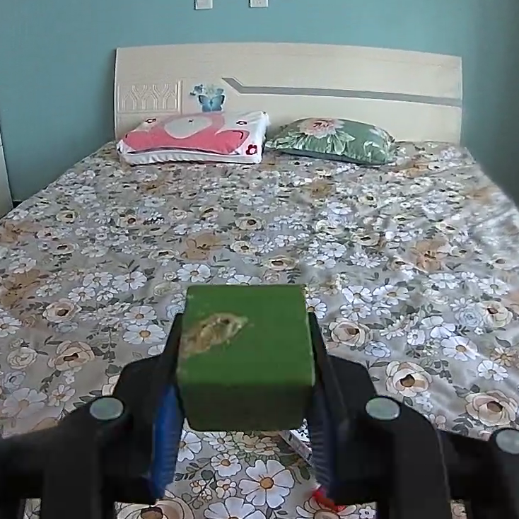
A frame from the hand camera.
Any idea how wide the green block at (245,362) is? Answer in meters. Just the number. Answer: 0.030
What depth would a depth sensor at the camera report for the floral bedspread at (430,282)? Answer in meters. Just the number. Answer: 0.967
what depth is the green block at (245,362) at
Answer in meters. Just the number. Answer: 0.092
